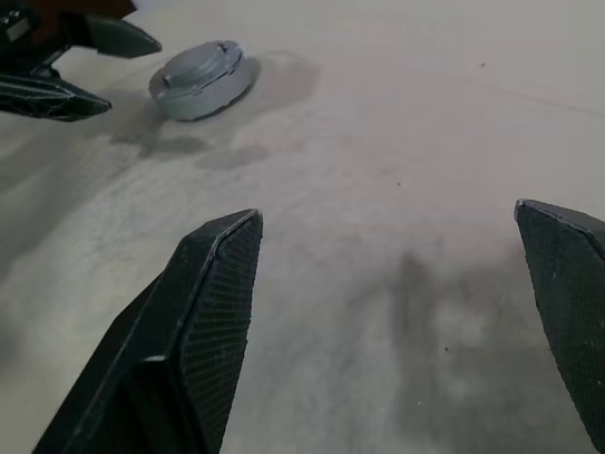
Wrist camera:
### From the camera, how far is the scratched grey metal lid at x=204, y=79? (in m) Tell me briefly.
Roughly 0.356 m from the viewpoint.

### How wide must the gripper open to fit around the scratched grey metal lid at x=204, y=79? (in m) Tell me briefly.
Best guess: 0.082 m.

